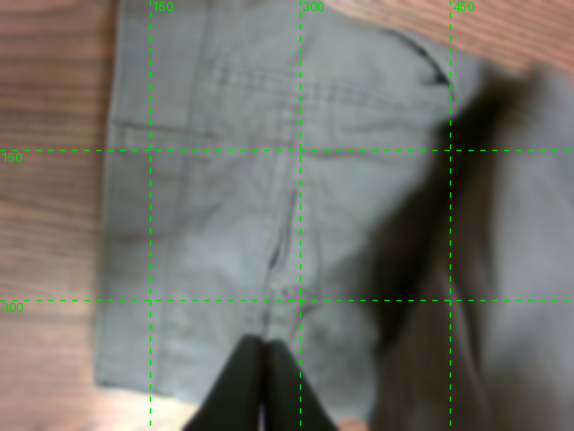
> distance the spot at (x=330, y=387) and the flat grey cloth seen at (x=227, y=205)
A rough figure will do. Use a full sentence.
The spot at (x=330, y=387) and the flat grey cloth seen at (x=227, y=205) sit about 17 cm from each other.
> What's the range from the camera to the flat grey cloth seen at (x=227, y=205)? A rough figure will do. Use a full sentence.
The flat grey cloth seen at (x=227, y=205) is at a depth of 23 cm.
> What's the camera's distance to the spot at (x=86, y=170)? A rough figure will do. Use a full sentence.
Seen from the camera, the spot at (x=86, y=170) lies at a depth of 20 cm.
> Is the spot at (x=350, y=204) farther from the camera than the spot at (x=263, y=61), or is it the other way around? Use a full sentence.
Comparing the spot at (x=350, y=204) with the spot at (x=263, y=61), the object at greater depth is the spot at (x=350, y=204).
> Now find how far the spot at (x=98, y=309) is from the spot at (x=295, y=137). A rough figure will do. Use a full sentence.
The direct distance between the spot at (x=295, y=137) and the spot at (x=98, y=309) works out to 16 cm.
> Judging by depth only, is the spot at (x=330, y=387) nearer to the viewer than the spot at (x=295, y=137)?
no
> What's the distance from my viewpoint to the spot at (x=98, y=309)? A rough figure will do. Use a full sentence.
The camera sees the spot at (x=98, y=309) at a depth of 23 cm.
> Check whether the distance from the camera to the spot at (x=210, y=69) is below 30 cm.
yes
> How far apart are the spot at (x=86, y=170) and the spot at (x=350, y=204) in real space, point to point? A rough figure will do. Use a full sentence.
Measured point to point, the spot at (x=86, y=170) and the spot at (x=350, y=204) are 16 cm apart.
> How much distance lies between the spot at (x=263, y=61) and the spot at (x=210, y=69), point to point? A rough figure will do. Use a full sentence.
The straight-line distance between the spot at (x=263, y=61) and the spot at (x=210, y=69) is 3 cm.
